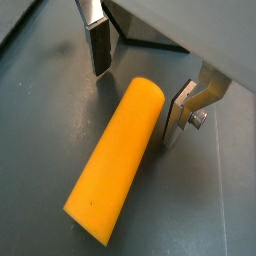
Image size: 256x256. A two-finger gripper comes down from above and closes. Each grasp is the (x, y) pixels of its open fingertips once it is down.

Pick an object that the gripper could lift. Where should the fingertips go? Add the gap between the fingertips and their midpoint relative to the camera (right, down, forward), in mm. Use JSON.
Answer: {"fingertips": [[94, 133], [154, 173]], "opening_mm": 56, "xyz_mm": [-2, 15, 128]}

